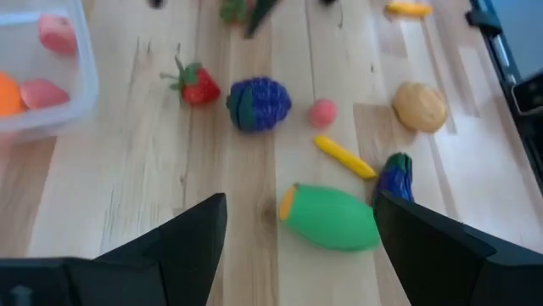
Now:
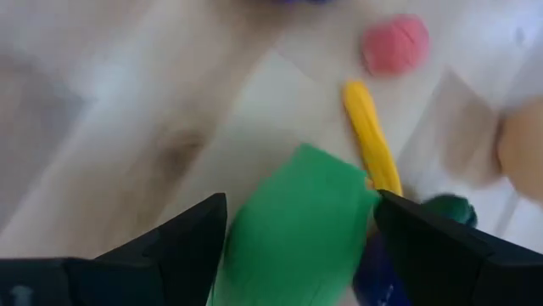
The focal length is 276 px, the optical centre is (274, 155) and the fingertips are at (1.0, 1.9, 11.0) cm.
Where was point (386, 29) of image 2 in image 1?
[314, 109]
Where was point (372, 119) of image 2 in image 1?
[335, 146]
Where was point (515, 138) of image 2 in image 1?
[405, 111]
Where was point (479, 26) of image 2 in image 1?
[351, 77]
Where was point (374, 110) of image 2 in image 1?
[333, 141]
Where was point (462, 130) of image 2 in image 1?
[379, 123]
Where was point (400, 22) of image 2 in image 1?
[318, 103]
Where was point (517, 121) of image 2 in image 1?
[399, 102]
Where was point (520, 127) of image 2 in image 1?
[401, 106]
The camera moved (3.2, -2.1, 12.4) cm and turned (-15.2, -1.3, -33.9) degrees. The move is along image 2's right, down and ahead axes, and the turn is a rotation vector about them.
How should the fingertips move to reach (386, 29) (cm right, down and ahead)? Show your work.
Match in image 1: (314, 109)
Lens distortion: small
With the camera's turn undone = (314, 109) rotated by (15.2, 1.3, 33.9) degrees = (365, 68)
Disparity in y = 68 - 29 = 39 px
Pixels from centre = 68 - 155 = -87 px
Depth = (focal length * move down - pixels from centre * move ahead) / disparity = (276 * (-2.1) - (-87) * 12.4) / 39 = (-579.6 - (-1078.8)) / 39 = 499.2 / 39 = 12.8 cm
Right of the camera = (x - centre x) * depth / focal length = (386 - 274) * 12.8 / 276 = 5.2 cm
Down from the camera = (y - centre y) * depth / focal length = (29 - 155) * 12.8 / 276 = -5.8 cm
From the fingertips = (right, down, depth) - fingertips = (5.2, -5.8, 12.8) - (1.0, 1.9, 11.0) = (4.2, -7.7, 1.8) cm
Would the fingertips close on that exact spot? no
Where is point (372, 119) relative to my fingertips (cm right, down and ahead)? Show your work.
Match in image 1: (335, 146)
Lens distortion: small
With the camera's turn undone = (335, 146) rotated by (15.2, 1.3, 33.9) degrees = (359, 114)
Disparity in x = 359 - 372 = -13 px
Pixels from centre = 359 - 274 = 85 px
Depth = (focal length * move right - pixels from centre * move ahead) / disparity = (276 * 3.2 - 85 * 12.4) / (-13) = (883.2 - 1054) / (-13) = -170.8 / (-13) = 13.1 cm
Right of the camera = (x - centre x) * depth / focal length = (372 - 274) * 13.1 / 276 = 4.7 cm
Down from the camera = (y - centre y) * depth / focal length = (119 - 155) * 13.1 / 276 = -1.7 cm
From the fingertips = (right, down, depth) - fingertips = (4.7, -1.7, 13.1) - (1.0, 1.9, 11.0) = (3.7, -3.6, 2.1) cm
Would the fingertips close on that exact spot? no
